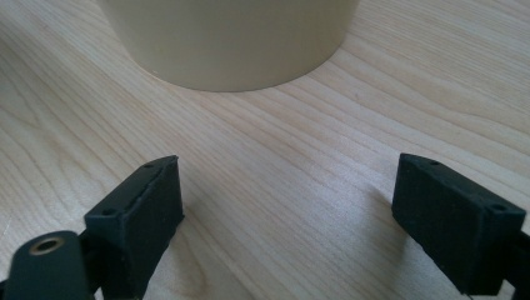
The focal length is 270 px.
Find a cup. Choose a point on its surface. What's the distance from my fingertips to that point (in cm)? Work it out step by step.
Where the fingertips would meet: at (286, 165), depth ≈ 11.2 cm
Cup: at (213, 45), depth ≈ 10.7 cm
Forward = object depth - fingertip depth = 10.7 - 11.2 = -0.5 cm
Right of the fingertips ≈ -2.9 cm
Down from the fingertips ≈ -4.8 cm
Straight-line distance = √(forward² + right² + down²) = √((-0.5)² + (-2.9)² + (-4.8)²) = 5.6 cm
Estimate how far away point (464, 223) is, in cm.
6.5
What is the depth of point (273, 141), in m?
0.118
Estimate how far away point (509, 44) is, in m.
0.148
